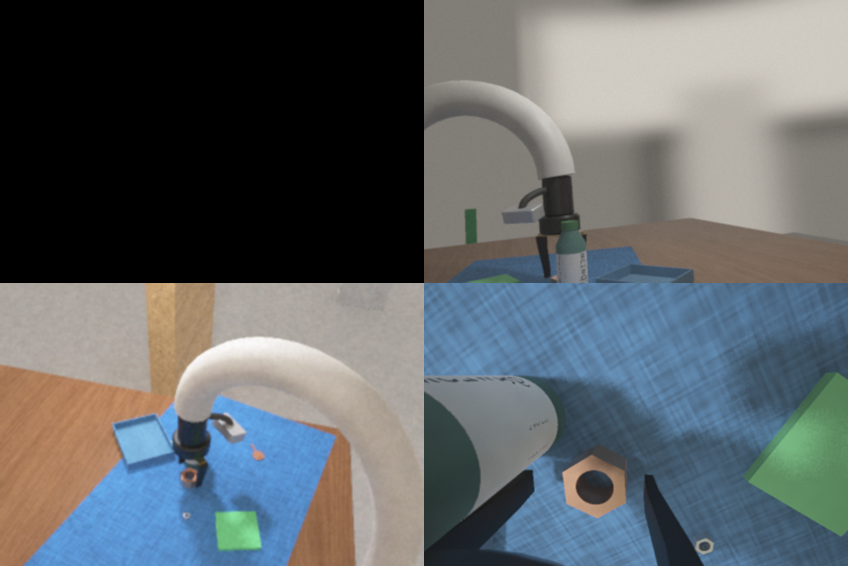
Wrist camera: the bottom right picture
### Fingertips to the nut seen at (590, 493): how far?
16 mm.

### lateral/vertical alignment correction for the tile
153 mm to the right; 15 mm up.

### Please estimate how far the tile lies ahead of the gripper tips along its pointing axis.
8 mm.

